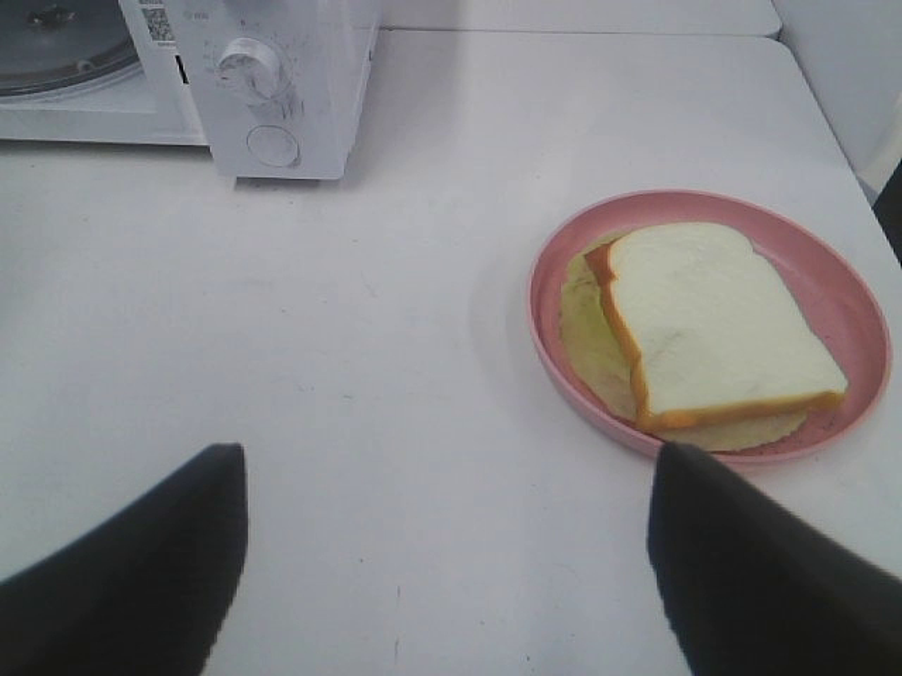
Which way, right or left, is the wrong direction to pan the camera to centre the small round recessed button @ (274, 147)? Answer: right
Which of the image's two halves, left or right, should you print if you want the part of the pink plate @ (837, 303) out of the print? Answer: left
